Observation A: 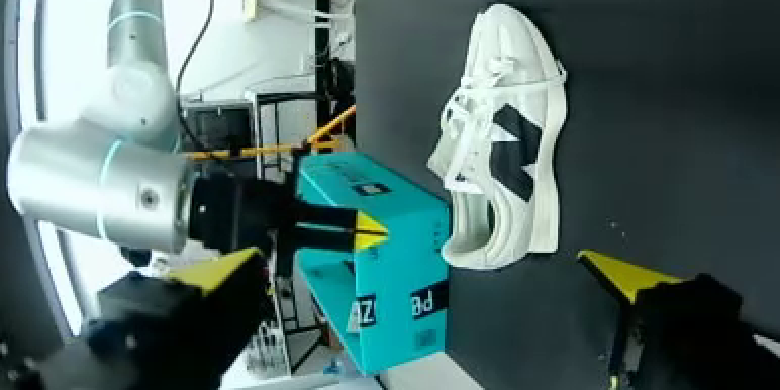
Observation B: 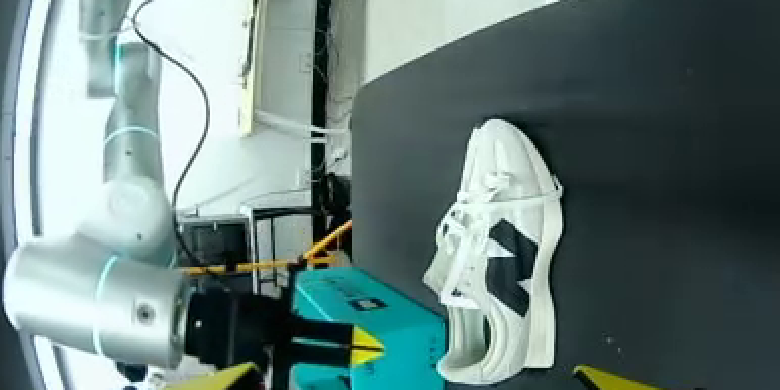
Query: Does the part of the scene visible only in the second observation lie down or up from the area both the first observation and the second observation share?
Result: up
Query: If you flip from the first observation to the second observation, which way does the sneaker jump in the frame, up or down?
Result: down
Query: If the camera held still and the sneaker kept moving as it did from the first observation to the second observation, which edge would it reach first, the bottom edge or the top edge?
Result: the bottom edge
